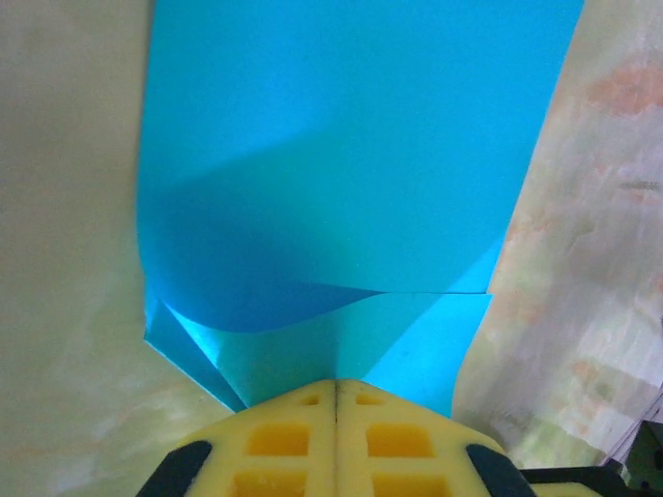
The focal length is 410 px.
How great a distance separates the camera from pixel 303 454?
0.235ft

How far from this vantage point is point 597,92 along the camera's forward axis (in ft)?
0.480

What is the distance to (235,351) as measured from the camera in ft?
0.238

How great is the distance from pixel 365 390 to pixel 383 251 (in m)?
0.030

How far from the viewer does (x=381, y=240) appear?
9.0cm

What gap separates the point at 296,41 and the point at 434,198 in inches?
1.98

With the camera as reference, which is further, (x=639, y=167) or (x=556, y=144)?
(x=639, y=167)

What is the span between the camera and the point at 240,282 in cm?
7.0

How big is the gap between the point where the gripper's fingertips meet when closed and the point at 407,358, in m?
0.023

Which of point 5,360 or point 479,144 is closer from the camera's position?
point 5,360

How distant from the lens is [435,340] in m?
0.115

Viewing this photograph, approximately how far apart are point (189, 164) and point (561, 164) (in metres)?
0.134

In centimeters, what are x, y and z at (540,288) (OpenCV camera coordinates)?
(8.2, 1.6, 16.0)

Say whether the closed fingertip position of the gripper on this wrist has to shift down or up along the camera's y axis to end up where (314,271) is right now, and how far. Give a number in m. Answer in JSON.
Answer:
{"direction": "up", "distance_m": 0.025}

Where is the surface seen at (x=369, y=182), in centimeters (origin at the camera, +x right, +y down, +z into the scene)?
(0.8, -1.3, 8.3)

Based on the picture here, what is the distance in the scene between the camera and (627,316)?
0.908 feet

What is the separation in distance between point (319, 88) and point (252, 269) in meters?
0.033

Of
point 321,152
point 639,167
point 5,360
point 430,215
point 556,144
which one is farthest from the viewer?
point 639,167

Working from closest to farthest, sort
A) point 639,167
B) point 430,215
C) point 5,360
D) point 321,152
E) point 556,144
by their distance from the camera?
point 5,360
point 321,152
point 430,215
point 556,144
point 639,167

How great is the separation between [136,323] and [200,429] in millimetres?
25

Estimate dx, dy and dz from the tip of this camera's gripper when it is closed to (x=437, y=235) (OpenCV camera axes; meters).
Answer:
(0.026, -0.033, 0.008)

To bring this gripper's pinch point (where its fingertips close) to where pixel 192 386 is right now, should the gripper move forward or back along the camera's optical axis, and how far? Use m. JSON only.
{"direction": "back", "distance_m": 0.025}

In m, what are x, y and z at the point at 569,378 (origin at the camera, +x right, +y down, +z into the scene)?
(0.131, 0.072, 0.222)

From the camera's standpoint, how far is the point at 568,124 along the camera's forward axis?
13.8 centimetres

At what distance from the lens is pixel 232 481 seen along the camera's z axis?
2.27 inches

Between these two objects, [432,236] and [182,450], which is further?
[432,236]

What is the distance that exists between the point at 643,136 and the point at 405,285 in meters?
0.176
